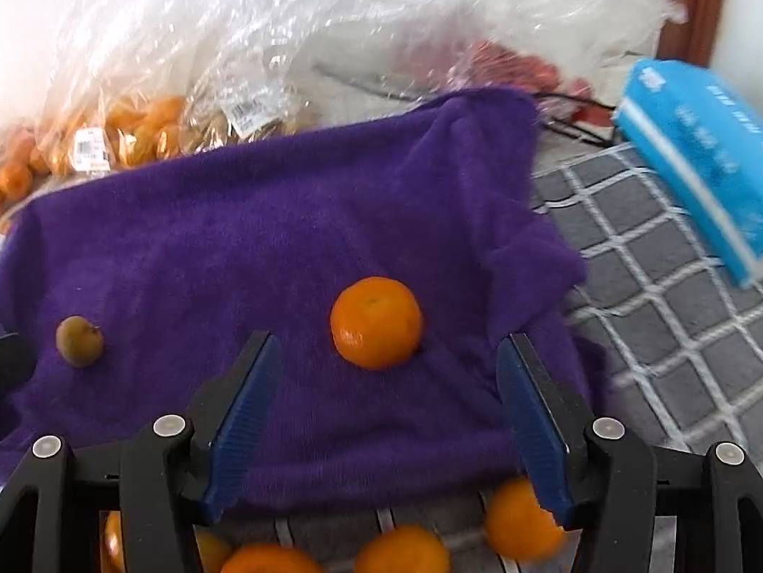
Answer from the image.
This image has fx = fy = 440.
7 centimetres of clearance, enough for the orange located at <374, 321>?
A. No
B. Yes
B. Yes
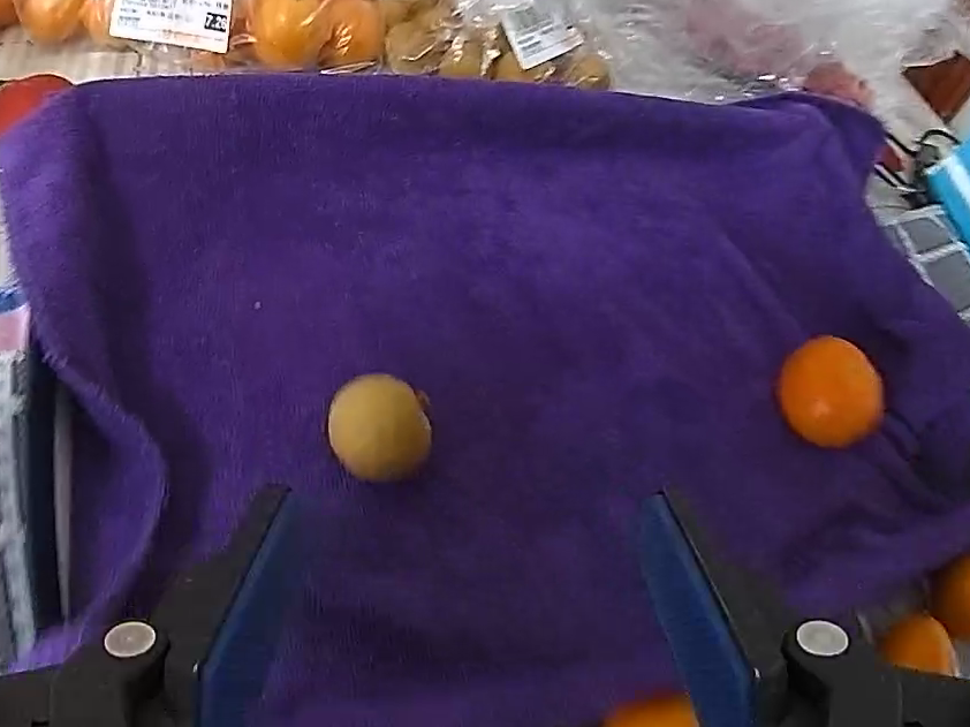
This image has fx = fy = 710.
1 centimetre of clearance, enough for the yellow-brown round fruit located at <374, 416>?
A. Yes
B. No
B. No
